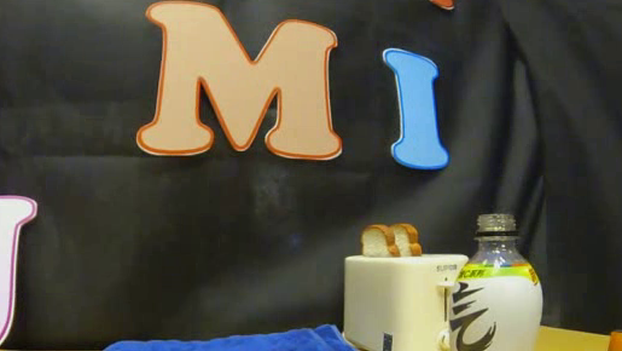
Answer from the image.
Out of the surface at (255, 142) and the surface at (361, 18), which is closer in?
Of the surface at (255, 142) and the surface at (361, 18), nearest the camera position is the surface at (255, 142).
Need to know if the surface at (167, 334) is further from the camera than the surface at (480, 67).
no
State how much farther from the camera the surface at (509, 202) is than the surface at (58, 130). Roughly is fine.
The depth of the surface at (509, 202) minus the depth of the surface at (58, 130) comes out to 28 cm.
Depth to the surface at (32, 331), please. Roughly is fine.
The scene depth at the surface at (32, 331) is 43 cm.
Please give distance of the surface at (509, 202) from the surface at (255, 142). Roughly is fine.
The distance separating the surface at (509, 202) and the surface at (255, 142) is roughly 56 cm.
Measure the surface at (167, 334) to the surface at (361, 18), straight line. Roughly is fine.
The distance from the surface at (167, 334) to the surface at (361, 18) is 80 cm.
